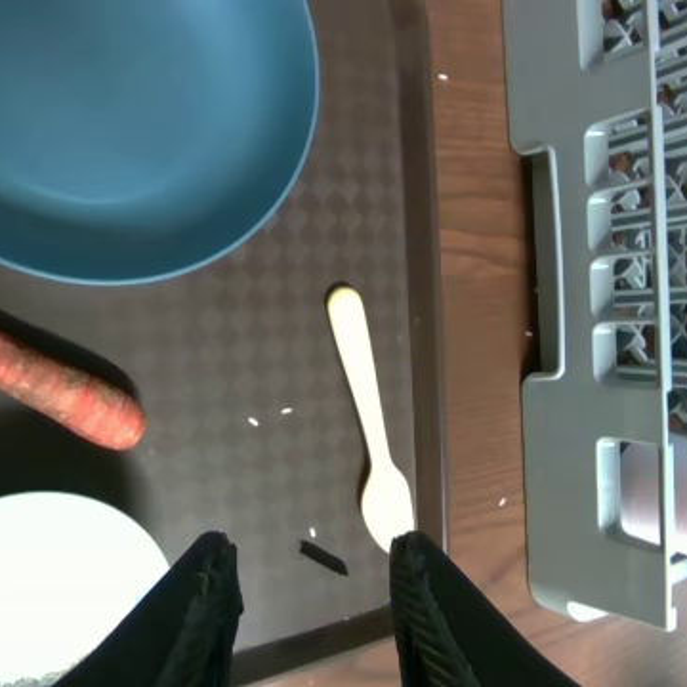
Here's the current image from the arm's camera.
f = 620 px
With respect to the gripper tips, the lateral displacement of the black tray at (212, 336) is 49 millimetres left.
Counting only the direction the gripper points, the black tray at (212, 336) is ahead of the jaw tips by 222 millimetres.
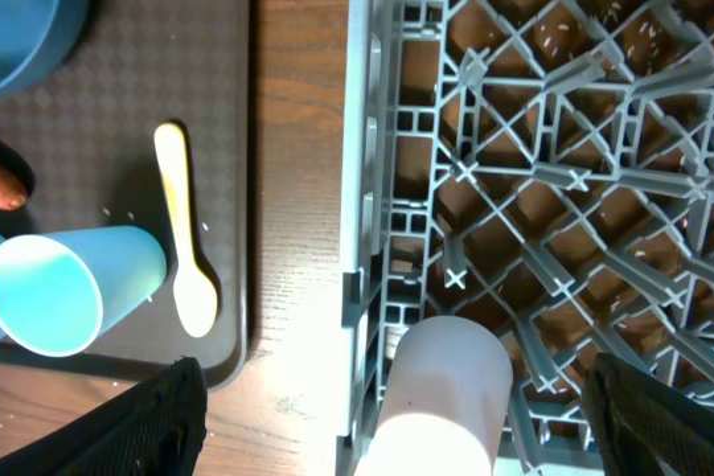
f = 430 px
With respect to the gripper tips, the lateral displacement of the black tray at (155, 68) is 167 millimetres left.
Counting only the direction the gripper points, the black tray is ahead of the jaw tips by 254 millimetres.
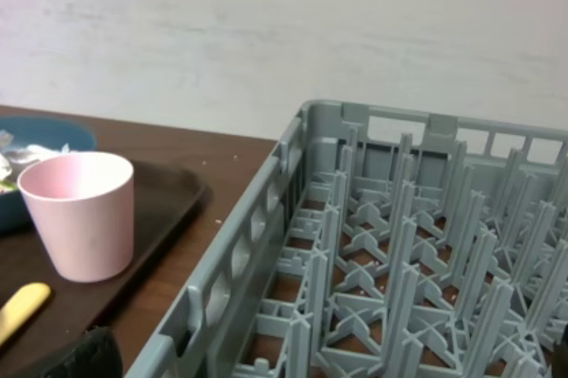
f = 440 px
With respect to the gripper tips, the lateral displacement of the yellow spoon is 217 millimetres left.
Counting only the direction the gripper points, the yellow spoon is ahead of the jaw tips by 181 millimetres.
